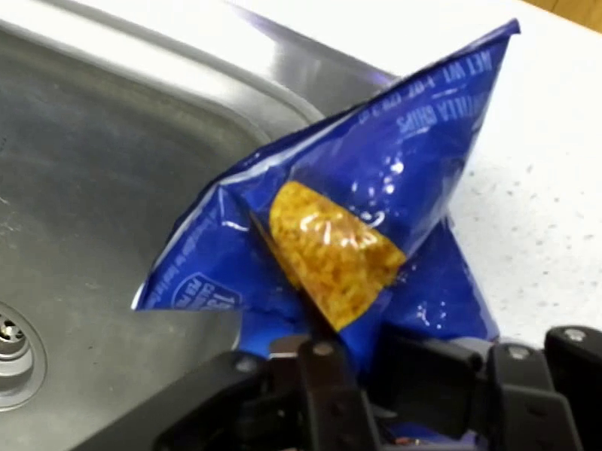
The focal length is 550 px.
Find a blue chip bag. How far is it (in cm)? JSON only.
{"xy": [347, 185], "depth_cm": 13.4}
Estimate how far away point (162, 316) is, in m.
0.428
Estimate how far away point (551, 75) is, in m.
0.222
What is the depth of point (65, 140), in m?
0.378
